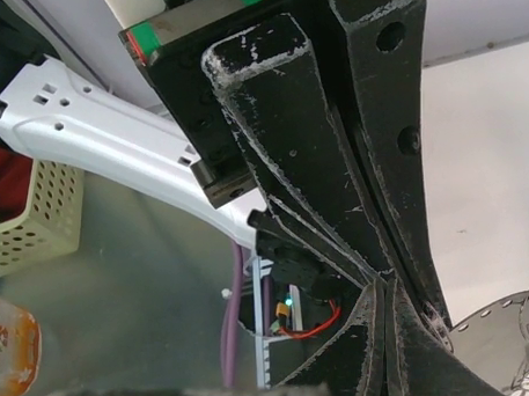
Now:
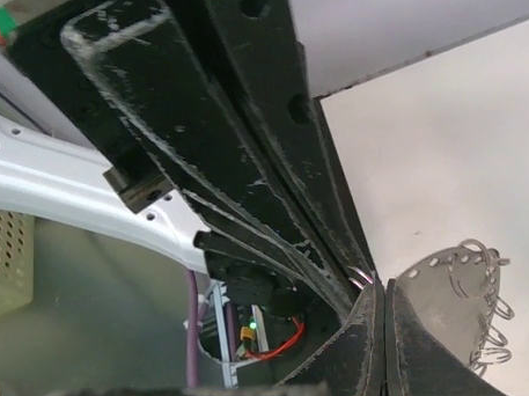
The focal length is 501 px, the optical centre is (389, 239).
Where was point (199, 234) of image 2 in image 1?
[254, 213]
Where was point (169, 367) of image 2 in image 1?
[204, 333]
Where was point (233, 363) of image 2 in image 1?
[266, 337]
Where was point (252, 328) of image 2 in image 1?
[288, 305]
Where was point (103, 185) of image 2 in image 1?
[165, 153]
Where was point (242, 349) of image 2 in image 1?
[276, 324]
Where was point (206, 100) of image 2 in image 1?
[330, 123]
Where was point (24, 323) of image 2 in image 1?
[69, 270]
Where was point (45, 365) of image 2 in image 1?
[86, 314]
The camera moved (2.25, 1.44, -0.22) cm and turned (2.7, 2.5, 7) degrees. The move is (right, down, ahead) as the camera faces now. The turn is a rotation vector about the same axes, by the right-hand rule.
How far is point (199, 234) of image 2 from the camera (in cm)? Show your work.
Same point in image 1: (254, 213)
Lens distortion: small
With the camera's turn undone = (254, 213) rotated by (-2.7, -2.5, -7) degrees = (230, 255)
Parallax in x = 230 - 199 = 31 px
Pixels from centre = 230 - 389 = -159 px
Depth = (focal length × move right - pixels from centre × move ahead) / parallax = (501 × 2.25 - (-159) × (-0.22)) / 31 = (1127.25 - 34.98) / 31 = 1092.27 / 31 = 35.2 cm
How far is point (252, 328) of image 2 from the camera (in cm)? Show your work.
Same point in image 1: (288, 305)
Lens distortion: small
With the camera's turn undone = (288, 305) rotated by (-2.7, -2.5, -7) degrees = (275, 343)
Parallax in x = 275 - 252 = 23 px
Pixels from centre = 275 - 389 = -114 px
Depth = (focal length × move right - pixels from centre × move ahead) / parallax = (501 × 2.25 - (-114) × (-0.22)) / 23 = (1127.25 - 25.08) / 23 = 1102.17 / 23 = 47.9 cm
